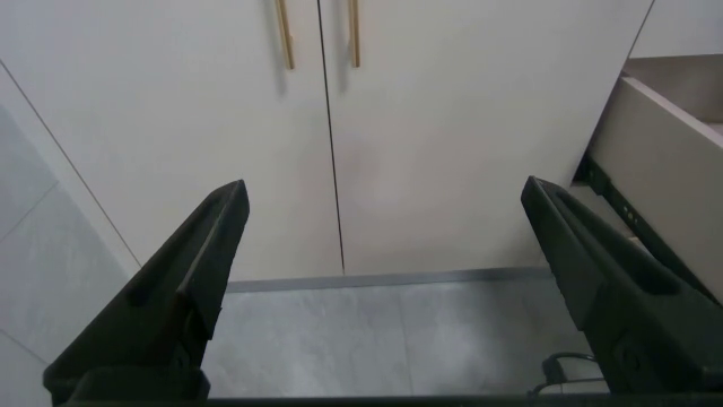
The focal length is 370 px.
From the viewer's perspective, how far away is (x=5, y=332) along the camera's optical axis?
46.1 centimetres

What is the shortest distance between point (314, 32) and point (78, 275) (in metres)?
0.528

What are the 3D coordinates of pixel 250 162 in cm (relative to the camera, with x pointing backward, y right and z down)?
(-55.4, -16.6, -7.1)

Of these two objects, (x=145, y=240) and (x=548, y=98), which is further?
(x=145, y=240)

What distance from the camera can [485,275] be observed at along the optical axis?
34.07 inches

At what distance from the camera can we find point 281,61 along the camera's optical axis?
1.500 feet

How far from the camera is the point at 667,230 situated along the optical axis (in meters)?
0.454

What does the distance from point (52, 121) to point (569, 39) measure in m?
0.684

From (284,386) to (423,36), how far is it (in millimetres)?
653

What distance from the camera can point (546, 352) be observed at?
74.8 centimetres

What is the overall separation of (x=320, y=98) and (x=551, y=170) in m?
0.393

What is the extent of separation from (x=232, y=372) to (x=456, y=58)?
69.2 centimetres

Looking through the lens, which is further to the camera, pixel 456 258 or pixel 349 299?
pixel 349 299

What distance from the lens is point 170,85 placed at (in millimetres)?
466

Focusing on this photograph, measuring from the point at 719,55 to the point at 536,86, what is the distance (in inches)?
13.52

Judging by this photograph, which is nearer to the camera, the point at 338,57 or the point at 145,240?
the point at 338,57

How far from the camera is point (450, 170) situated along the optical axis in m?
0.592

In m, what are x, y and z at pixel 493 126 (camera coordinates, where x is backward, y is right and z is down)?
(-0.539, 0.195, -0.122)

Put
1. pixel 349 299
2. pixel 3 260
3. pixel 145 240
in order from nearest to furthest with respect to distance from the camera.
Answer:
1. pixel 3 260
2. pixel 145 240
3. pixel 349 299

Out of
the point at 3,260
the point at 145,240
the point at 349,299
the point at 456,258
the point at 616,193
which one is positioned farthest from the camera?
the point at 349,299

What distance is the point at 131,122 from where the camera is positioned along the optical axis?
0.495 m

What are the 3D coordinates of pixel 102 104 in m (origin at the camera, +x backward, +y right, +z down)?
(-0.475, -0.337, -0.137)

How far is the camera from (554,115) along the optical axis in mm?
533
